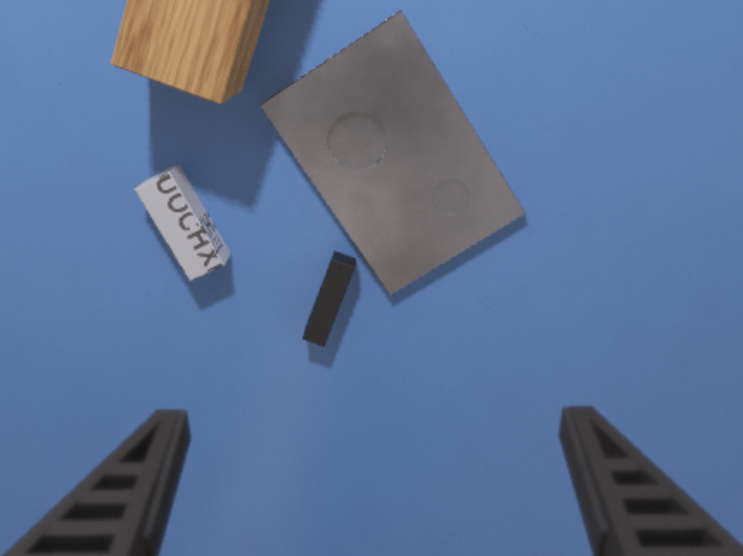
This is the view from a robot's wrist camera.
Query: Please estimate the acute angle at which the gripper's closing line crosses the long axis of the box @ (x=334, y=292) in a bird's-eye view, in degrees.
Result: 69
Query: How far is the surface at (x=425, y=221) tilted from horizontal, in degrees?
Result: 0
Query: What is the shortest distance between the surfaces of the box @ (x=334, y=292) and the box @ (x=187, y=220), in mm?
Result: 55
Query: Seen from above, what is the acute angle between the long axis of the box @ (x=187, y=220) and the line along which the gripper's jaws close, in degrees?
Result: 64
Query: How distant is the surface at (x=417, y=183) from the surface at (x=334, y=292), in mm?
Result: 77
